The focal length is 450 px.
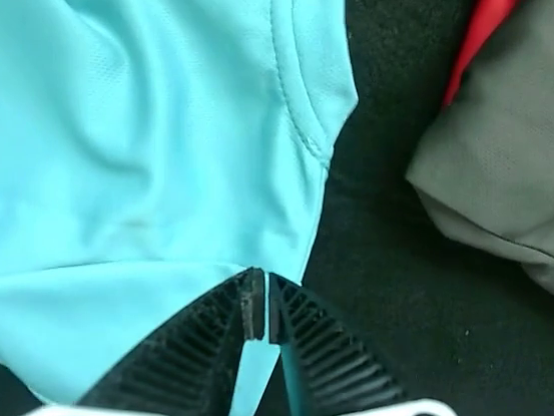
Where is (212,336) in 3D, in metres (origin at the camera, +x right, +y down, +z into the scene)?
(-0.014, 0.029, 0.103)

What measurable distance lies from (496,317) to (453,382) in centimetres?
3.8

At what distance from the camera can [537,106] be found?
0.164 metres

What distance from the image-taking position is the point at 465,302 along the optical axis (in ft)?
0.717

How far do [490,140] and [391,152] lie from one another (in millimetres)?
48

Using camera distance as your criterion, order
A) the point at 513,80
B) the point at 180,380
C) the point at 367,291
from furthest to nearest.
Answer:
the point at 367,291
the point at 513,80
the point at 180,380

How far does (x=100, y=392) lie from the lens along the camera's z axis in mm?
84

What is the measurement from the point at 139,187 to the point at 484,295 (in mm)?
166

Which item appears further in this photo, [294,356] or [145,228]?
[145,228]

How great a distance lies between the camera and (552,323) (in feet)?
0.731

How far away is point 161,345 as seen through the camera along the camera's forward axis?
9.8 cm

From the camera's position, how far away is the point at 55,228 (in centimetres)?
18.3

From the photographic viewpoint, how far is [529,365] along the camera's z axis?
22.5cm

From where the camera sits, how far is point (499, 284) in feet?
0.717

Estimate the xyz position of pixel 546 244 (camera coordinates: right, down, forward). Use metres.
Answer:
(0.104, 0.014, 0.176)

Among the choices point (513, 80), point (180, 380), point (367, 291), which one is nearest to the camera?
point (180, 380)

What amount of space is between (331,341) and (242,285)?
3.3cm

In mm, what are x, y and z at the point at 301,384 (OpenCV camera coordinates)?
(5, 35, 90)

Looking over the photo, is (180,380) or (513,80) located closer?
(180,380)

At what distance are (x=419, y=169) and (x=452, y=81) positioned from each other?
0.169 ft

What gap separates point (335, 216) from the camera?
20.9 cm

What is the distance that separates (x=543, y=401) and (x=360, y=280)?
0.114 meters
